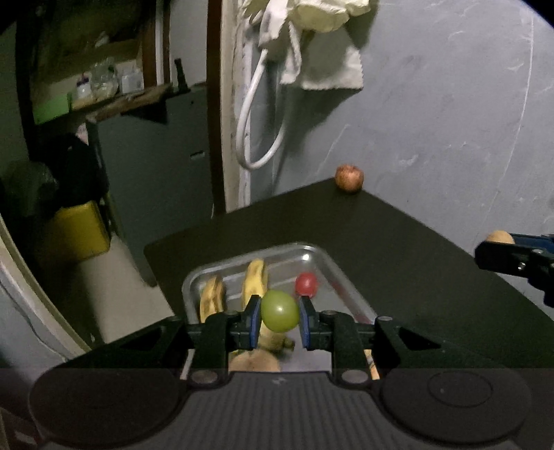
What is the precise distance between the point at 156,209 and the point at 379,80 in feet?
3.182

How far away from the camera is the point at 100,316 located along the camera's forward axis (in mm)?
1020

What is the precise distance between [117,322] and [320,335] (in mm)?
1268

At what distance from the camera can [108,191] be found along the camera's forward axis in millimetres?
872

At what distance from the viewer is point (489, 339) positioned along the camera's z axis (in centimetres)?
26.3

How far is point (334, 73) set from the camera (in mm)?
456

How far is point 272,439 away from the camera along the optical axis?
0.124 feet

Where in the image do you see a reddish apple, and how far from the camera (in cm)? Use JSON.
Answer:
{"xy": [348, 177], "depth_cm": 52.3}

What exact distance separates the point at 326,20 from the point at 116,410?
21.04 inches

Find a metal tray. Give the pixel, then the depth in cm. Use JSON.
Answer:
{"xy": [332, 267], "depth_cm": 35.0}

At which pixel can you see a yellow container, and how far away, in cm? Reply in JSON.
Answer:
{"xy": [78, 230], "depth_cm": 115.5}

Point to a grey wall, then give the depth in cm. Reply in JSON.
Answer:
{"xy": [449, 120], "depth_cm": 35.6}

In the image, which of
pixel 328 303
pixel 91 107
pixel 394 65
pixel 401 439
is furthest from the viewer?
pixel 91 107

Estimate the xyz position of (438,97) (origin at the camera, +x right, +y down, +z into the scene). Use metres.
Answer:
(0.287, -0.258, 0.350)

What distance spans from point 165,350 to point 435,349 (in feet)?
0.288

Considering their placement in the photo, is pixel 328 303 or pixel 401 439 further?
pixel 328 303

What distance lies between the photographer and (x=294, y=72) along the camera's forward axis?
0.428 metres

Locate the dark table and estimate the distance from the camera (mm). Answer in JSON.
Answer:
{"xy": [398, 242], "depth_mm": 428}

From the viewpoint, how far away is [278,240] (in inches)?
16.30

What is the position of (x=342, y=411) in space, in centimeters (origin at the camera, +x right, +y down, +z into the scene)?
(1.3, 3.7, 4.5)

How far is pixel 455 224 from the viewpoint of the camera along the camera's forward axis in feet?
1.391

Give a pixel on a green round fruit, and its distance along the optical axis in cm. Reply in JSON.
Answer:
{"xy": [279, 311], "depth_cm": 14.9}

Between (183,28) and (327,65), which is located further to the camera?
(183,28)
